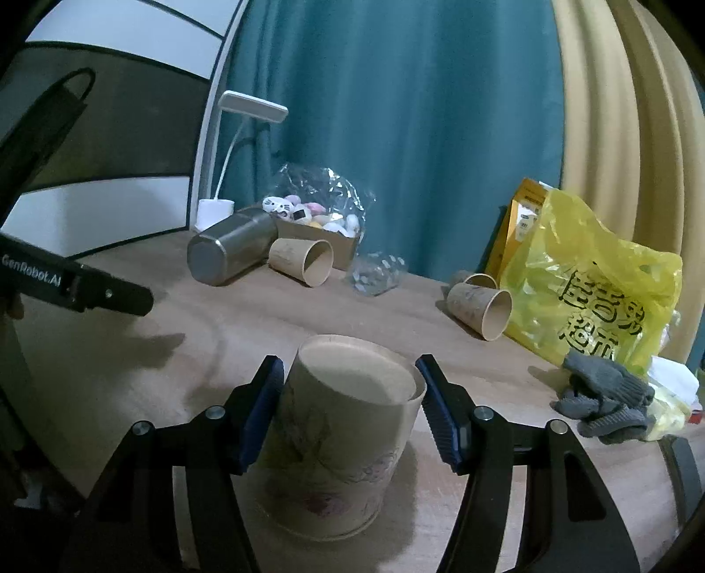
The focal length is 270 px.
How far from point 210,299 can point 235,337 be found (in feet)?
0.28

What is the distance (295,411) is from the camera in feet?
0.28

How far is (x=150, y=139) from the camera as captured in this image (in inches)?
14.20

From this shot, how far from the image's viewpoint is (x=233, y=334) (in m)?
0.24

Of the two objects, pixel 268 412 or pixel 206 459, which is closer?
pixel 206 459

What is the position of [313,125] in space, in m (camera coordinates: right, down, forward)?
(-0.083, -0.362, 0.524)

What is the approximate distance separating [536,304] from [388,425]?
375 mm

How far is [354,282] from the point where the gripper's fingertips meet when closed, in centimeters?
32.1

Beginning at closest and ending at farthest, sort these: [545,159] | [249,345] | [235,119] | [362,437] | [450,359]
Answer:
[362,437] → [249,345] → [450,359] → [545,159] → [235,119]

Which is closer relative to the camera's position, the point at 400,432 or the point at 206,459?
the point at 206,459

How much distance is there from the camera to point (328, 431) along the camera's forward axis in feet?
0.25

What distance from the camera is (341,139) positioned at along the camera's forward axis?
1.731ft

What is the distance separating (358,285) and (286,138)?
1.319 ft

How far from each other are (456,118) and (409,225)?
0.873 ft

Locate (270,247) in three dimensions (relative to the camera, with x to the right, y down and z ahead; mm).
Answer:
(-128, -66, 421)

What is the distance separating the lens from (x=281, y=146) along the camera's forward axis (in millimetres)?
562

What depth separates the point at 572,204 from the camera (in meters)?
0.28

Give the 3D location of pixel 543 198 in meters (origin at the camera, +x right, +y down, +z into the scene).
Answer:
(0.354, -0.164, 0.384)

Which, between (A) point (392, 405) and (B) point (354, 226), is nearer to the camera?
(A) point (392, 405)

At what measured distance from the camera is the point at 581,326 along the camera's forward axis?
277 millimetres

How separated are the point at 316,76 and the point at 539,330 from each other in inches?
26.14

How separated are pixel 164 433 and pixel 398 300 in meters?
0.38

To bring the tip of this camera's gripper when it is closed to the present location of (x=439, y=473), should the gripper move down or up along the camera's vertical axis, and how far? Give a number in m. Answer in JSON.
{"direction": "down", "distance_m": 0.085}

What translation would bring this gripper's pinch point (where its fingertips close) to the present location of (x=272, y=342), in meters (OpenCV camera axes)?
(-0.076, 0.016, 0.119)

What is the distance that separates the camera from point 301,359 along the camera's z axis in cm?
8.9

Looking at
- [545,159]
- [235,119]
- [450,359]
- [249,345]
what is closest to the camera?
[249,345]

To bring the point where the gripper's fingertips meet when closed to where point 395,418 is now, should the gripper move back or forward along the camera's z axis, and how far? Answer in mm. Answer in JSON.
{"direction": "back", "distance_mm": 51}
